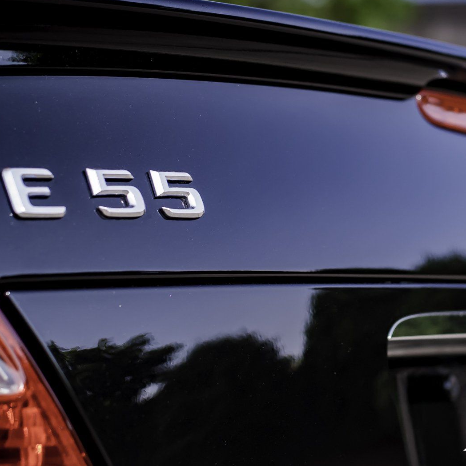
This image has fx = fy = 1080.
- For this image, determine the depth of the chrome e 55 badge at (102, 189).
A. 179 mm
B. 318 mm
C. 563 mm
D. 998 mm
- C.
